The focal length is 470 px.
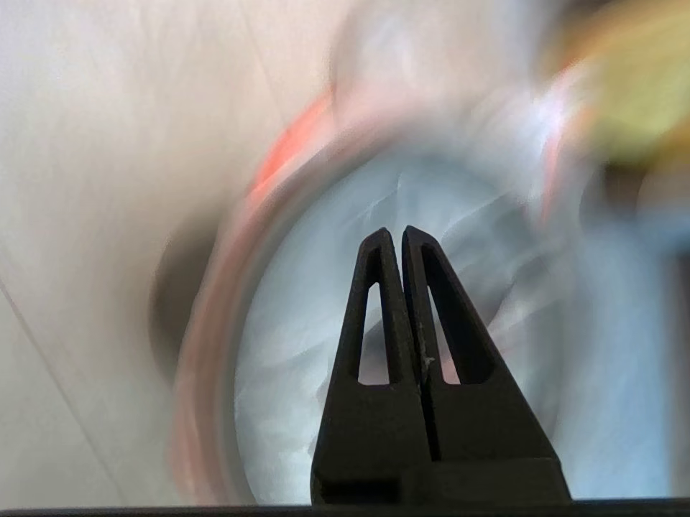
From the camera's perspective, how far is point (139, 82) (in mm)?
442

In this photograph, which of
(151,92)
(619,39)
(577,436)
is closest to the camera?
(151,92)

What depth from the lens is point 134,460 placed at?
1.421 feet

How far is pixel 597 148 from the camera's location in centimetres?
78.1

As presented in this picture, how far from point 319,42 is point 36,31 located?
0.27 m

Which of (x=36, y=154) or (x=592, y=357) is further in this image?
(x=592, y=357)

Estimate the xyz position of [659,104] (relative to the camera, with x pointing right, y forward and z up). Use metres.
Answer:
(0.471, 0.691, 0.231)

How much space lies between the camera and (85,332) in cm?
41.7

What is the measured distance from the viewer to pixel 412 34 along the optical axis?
60.5cm

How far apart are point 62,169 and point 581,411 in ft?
2.83

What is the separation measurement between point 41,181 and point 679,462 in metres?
1.27

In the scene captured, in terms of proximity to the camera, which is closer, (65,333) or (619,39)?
(65,333)

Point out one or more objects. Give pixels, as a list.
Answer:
- lining bag (327, 286)

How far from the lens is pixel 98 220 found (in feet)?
1.39

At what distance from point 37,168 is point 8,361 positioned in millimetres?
164

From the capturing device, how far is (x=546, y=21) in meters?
0.77

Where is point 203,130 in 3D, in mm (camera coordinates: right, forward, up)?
(-140, 468, 127)

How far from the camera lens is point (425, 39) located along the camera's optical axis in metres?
0.62
